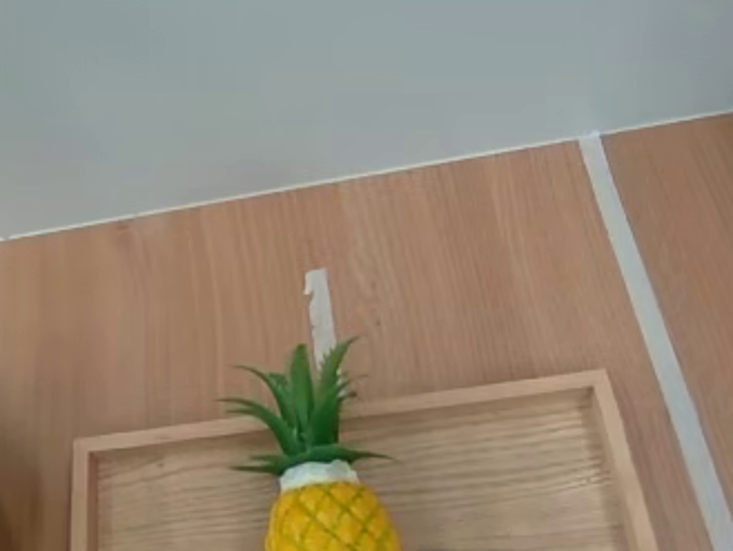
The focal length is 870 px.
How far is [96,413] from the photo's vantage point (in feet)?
1.463

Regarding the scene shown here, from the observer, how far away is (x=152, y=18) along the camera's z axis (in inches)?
15.02

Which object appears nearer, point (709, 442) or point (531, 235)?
point (709, 442)

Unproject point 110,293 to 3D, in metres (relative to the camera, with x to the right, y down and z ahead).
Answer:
(-0.147, 0.010, 0.484)

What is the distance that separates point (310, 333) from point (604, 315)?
0.492ft

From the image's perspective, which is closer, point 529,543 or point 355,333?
point 529,543

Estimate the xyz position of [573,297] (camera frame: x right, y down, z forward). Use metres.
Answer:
(0.105, 0.012, 0.460)

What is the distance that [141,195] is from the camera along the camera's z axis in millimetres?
494

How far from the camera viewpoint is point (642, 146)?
504mm

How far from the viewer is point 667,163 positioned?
1.630ft

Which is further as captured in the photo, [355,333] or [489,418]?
[355,333]

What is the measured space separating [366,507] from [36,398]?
0.208 m

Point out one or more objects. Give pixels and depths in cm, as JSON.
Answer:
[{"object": "pineapple", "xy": [333, 545], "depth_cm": 33.7}]

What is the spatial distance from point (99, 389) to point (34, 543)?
0.088 meters

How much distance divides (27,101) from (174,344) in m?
0.146

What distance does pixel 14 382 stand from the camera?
459mm

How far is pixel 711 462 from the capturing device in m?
0.410

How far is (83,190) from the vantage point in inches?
18.94
